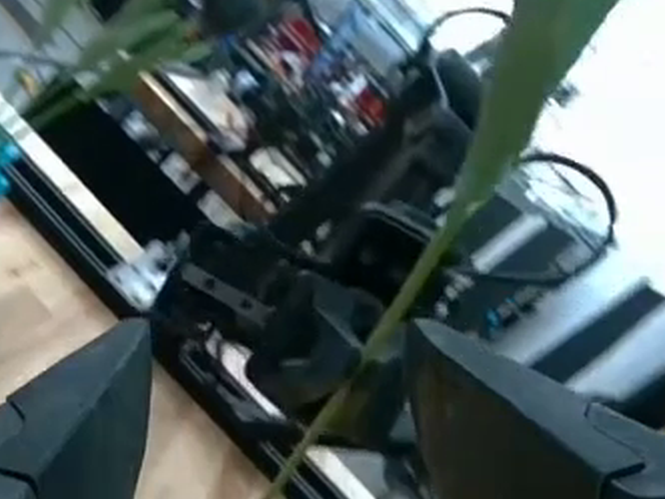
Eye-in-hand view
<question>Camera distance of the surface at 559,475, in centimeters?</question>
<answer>approx. 7.0 centimeters</answer>
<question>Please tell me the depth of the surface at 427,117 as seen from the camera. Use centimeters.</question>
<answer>approx. 51.0 centimeters</answer>
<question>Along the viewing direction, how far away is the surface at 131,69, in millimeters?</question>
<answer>approx. 454 millimeters</answer>
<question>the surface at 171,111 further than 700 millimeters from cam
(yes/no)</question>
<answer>yes</answer>
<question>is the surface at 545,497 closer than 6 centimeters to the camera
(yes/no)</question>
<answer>no</answer>
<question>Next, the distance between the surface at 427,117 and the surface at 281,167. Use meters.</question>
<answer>approx. 1.459 meters</answer>
